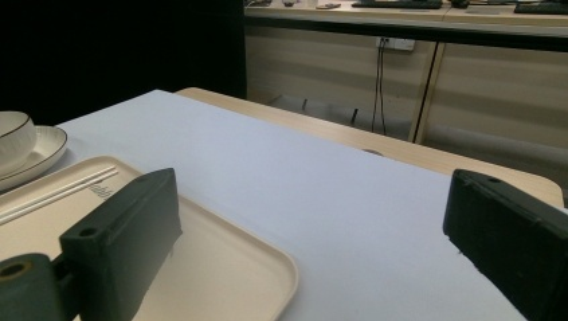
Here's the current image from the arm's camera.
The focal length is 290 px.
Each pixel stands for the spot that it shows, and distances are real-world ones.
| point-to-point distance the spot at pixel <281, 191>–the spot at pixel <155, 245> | 30.7 cm |
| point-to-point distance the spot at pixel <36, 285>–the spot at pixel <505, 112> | 163.0 cm |
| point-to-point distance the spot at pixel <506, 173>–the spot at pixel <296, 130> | 33.3 cm |
